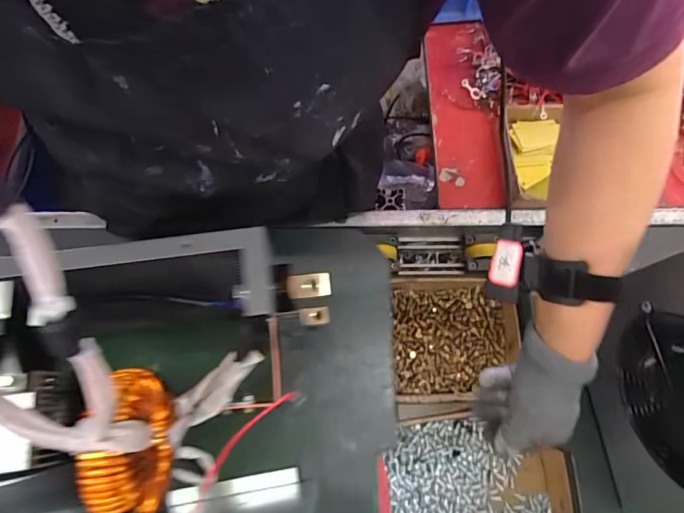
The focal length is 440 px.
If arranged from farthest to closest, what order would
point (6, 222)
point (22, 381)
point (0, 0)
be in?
point (22, 381), point (6, 222), point (0, 0)

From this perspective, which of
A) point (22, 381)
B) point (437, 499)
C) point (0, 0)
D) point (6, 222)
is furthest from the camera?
point (437, 499)

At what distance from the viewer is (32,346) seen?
1.067 feet

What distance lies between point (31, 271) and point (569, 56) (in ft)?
0.987

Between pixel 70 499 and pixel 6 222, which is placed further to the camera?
pixel 70 499

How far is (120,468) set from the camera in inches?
12.41

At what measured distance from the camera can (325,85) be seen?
20.9cm

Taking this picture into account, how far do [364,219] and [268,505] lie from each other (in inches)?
13.52

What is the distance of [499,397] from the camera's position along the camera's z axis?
1.512 feet

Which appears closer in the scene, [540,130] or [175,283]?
[175,283]

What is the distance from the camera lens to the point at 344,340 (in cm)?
52.6

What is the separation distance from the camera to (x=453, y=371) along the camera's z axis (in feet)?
1.908

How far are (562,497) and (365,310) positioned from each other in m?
0.323

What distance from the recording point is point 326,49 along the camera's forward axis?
196 mm

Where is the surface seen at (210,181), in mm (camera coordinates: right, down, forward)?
(-95, -54, 318)

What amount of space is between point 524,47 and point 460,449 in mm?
482

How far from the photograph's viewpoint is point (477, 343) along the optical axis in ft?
1.949

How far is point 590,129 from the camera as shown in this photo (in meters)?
0.311

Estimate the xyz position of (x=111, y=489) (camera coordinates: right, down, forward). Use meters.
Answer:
(-0.164, 0.166, 0.314)

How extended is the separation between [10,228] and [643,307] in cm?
47.3

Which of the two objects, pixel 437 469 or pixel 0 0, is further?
pixel 437 469

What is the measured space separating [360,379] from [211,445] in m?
0.174

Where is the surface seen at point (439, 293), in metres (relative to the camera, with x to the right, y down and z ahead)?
(0.135, 0.051, 0.612)
